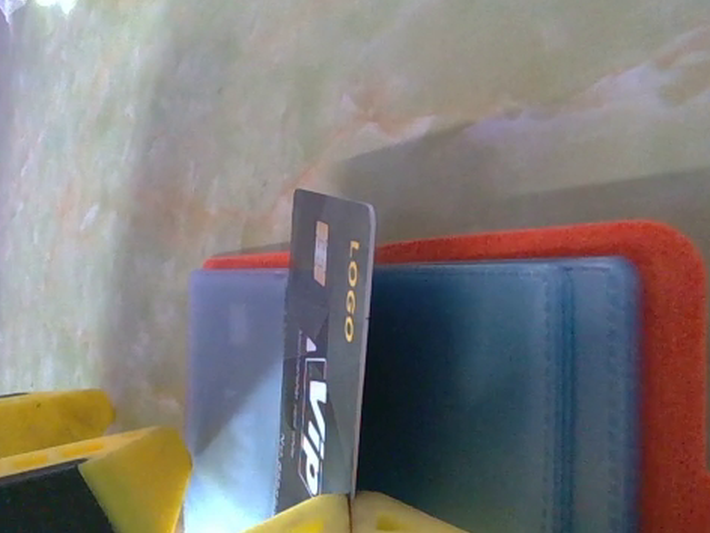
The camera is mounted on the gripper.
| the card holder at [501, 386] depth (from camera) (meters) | 0.084 |
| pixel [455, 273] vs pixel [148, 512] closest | pixel [455, 273] |
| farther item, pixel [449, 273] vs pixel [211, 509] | pixel [211, 509] |
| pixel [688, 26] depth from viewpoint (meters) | 0.084 |
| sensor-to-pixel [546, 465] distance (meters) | 0.079 |
